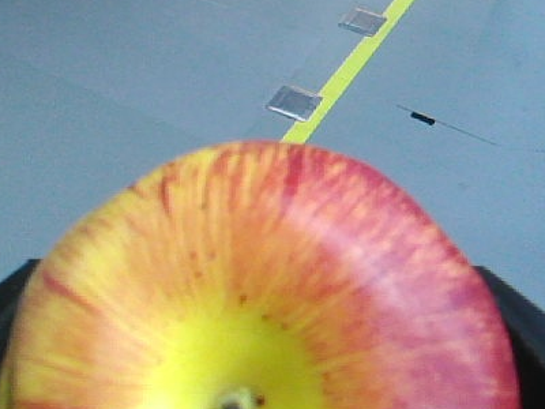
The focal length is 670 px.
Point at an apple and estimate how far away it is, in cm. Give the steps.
Pixel: (263, 330)
Edges: (14, 316), (499, 316)
Size in the image = 499 - 14 = 485 px
True size ≈ 6.6 cm
Distance from the camera = focal length * true size / size in the image = 670 * 6.6 / 485 = 9.1 cm
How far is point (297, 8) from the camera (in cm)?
213.3
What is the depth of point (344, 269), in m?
0.089
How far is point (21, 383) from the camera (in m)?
0.085
